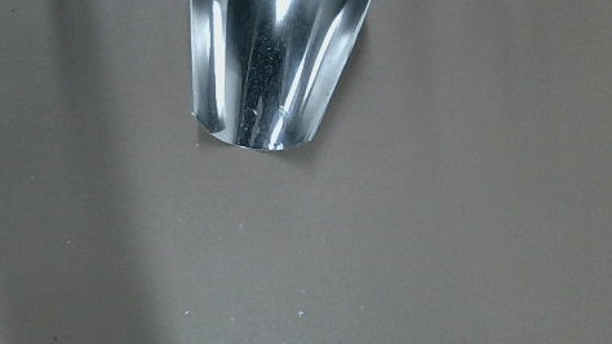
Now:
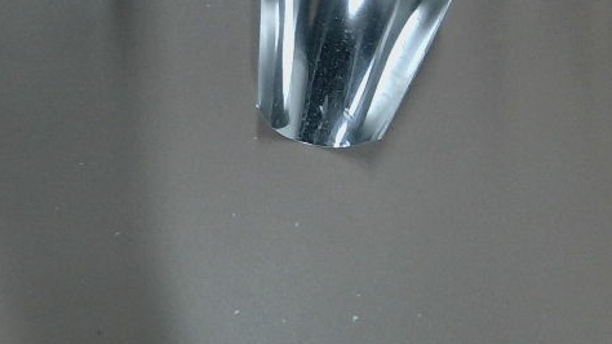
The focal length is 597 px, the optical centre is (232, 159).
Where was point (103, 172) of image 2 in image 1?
[53, 183]
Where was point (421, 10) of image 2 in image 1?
[343, 16]
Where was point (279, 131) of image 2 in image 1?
[217, 136]
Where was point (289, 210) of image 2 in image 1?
[233, 211]
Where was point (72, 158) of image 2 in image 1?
[23, 171]
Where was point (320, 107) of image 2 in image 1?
[255, 112]
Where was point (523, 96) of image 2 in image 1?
[449, 93]
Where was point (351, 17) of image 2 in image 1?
[280, 26]
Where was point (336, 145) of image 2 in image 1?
[271, 147]
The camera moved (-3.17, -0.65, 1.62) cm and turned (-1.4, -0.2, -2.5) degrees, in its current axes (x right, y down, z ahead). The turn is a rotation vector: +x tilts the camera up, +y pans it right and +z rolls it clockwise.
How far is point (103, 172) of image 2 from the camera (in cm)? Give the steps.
Match in image 1: (53, 183)
Lens distortion: small
Corrected for the turn = (53, 183) rotated by (1.4, 0.2, 2.5) degrees = (55, 161)
Parallax in x = 55 − 103 = -48 px
Pixels from centre = 55 − 232 = -177 px
Depth = (focal length × move right − pixels from centre × move ahead) / parallax = (597 × (-3.17) − (-177) × 1.62) / (-48) = (-1892.49 − (-286.74)) / (-48) = -1605.75 / (-48) = 33.5 cm
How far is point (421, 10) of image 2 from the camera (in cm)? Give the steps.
Match in image 1: (343, 16)
Lens distortion: small
Corrected for the turn = (343, 16) rotated by (1.4, 0.2, 2.5) degrees = (352, 5)
Parallax in x = 352 − 421 = -69 px
Pixels from centre = 352 − 232 = 120 px
Depth = (focal length × move right − pixels from centre × move ahead) / parallax = (597 × (-3.17) − 120 × 1.62) / (-69) = (-1892.49 − 194.4) / (-69) = -2086.89 / (-69) = 30.2 cm
